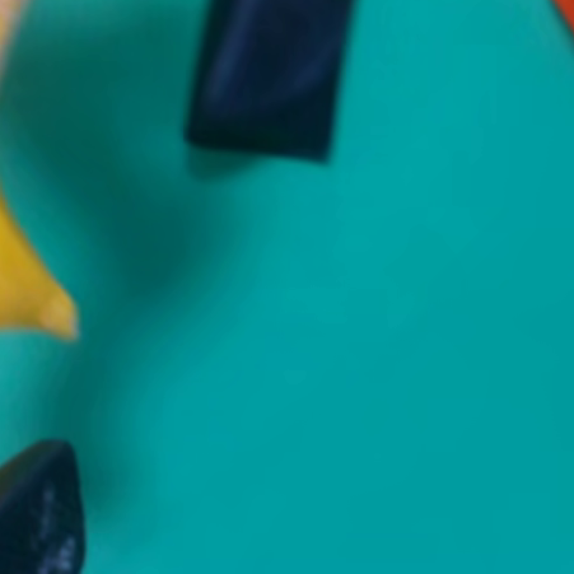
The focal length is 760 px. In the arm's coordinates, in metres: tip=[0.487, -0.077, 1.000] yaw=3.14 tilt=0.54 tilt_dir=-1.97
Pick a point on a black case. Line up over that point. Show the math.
Black case: pixel (273, 59)
Going straight down, the gripper lands at: (233, 394)
Gap right in the picture ≈ 0.012 m
Gap up in the picture ≈ 0.148 m
Picture right, in the arm's axes = (cos(yaw), sin(yaw)) = (cos(3.14), sin(3.14)) = (-1.000, 0.002)
Picture up, in the arm's axes = (-sin(yaw), cos(yaw)) = (-0.002, -1.000)
Move = gap right × picture right + gap up × picture up = 0.012 × (-1.000, 0.002) + 0.148 × (-0.002, -1.000) = (-0.012, -0.148) m
Target = tip + move = (0.487, -0.077) + (-0.012, -0.148) = (0.475, -0.225) m
Length of the move = √((-0.012)² + (-0.148)²) = 0.148 m
Lined up already (within 0.02 m)? 0.148 ≥ 0.02, so no
